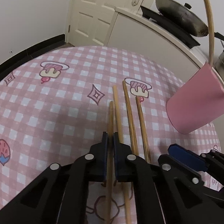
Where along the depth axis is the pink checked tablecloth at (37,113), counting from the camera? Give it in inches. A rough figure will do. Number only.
5
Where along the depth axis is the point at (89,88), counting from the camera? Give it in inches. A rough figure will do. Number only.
6
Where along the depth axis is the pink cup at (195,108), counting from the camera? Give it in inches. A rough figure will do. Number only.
5
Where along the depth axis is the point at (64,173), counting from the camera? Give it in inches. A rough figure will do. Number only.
3
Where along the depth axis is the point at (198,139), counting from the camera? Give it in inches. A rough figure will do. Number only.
7
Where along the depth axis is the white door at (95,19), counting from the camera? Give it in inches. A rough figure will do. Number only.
34
